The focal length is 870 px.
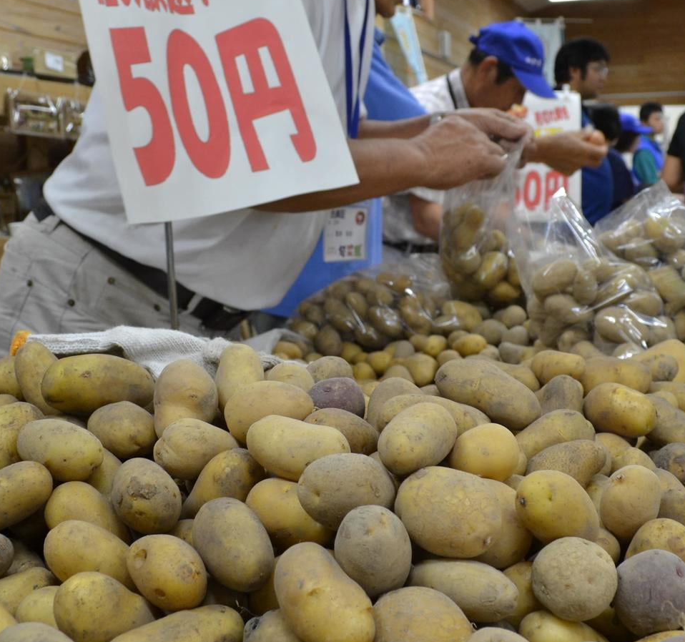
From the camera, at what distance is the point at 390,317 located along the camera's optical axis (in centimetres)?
168

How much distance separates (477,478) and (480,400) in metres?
0.22

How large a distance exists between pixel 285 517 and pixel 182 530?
0.09m

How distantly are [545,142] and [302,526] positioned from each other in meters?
1.69

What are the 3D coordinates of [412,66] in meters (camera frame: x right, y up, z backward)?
(0.40, 1.46, -4.97)

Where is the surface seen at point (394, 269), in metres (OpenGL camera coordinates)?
(0.11, 0.11, -1.87)

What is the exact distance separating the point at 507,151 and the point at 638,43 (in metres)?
10.9

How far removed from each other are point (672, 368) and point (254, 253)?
2.56ft

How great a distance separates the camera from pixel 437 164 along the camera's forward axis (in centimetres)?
166

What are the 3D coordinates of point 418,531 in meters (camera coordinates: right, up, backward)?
(0.06, -0.15, -0.64)

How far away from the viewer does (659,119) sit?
8.60 metres

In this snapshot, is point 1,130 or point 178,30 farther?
point 1,130

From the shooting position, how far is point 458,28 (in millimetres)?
8352

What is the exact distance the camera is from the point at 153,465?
0.71m

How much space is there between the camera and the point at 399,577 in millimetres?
618

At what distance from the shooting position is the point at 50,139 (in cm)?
314

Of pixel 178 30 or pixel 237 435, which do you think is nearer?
pixel 237 435

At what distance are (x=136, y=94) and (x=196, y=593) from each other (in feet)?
2.72

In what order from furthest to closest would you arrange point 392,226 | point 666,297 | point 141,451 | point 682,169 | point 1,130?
point 682,169 → point 1,130 → point 392,226 → point 666,297 → point 141,451

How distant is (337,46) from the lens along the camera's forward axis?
1703 millimetres

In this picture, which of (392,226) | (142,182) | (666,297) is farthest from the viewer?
(392,226)

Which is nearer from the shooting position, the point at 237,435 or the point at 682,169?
the point at 237,435

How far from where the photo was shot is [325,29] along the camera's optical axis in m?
1.65
